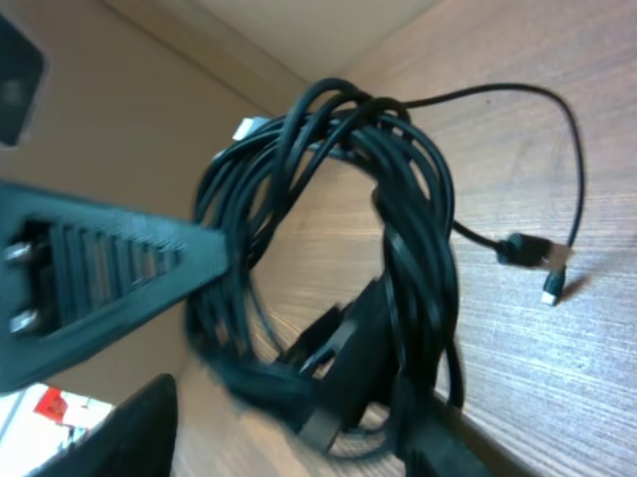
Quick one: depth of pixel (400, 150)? Pixel (400, 150) sits about 12.2 cm away.
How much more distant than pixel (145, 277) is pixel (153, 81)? Roughly 68.7 cm farther from the camera.
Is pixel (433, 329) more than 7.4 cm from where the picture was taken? yes
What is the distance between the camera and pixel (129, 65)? 79.8 cm, roughly.
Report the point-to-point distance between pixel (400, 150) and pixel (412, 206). Estimated: 1.7 cm.
